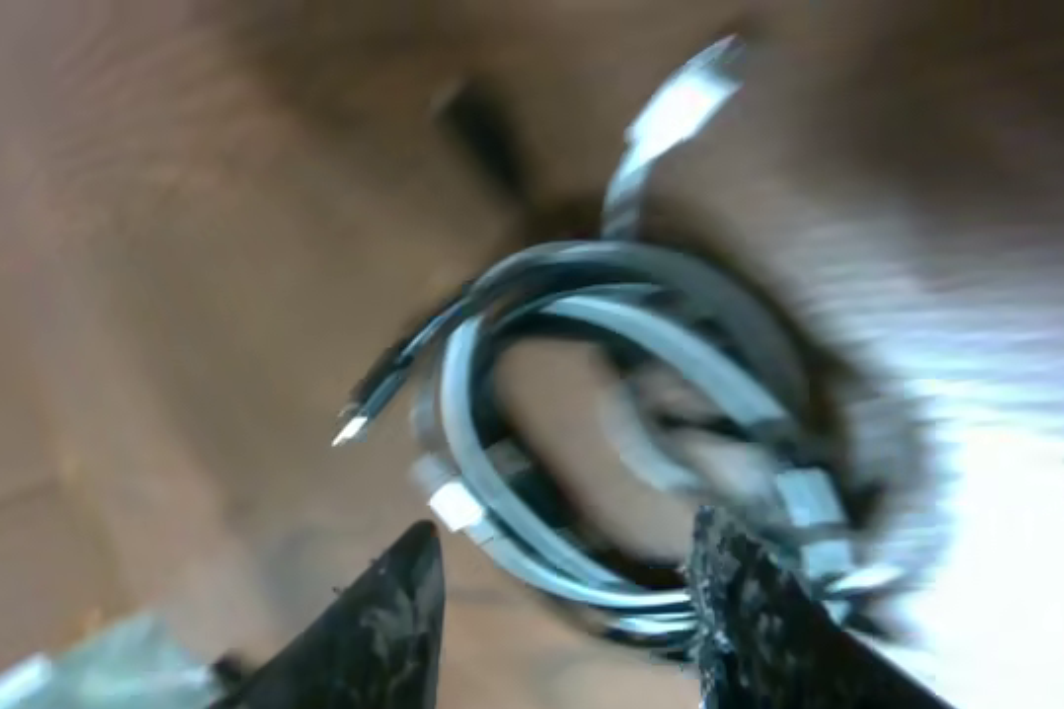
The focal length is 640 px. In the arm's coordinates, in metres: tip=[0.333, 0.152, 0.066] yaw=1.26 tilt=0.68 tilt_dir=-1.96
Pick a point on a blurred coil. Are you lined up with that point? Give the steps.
Blurred coil: at (597, 397)
Where the gripper would land if lowered straight down: (749, 416)
Gap right in the picture ~ -0.047 m
Gap up in the picture ~ -0.012 m (measured in the arm's xy plane; from this camera angle, the point appears above the landing spot)
Picture right, in the arm's axes = (cos(yaw), sin(yaw)) = (cos(1.26), sin(1.26)) = (0.306, 0.952)
Picture up, in the arm's axes = (-sin(yaw), cos(yaw)) = (-0.952, 0.306)
Move = gap right * picture right + gap up * picture up = -0.047 * (0.306, 0.952) + (-0.012) * (-0.952, 0.306) = (-0.003, -0.048) m
Goal = tip + move = (0.333, 0.152) + (-0.003, -0.048) = (0.330, 0.104) m
Distance to move = sqrt((-0.003)**2 + (-0.048)**2) = 0.048 m
Lined up (within 0.02 m)? 0.048 >= 0.02, so no
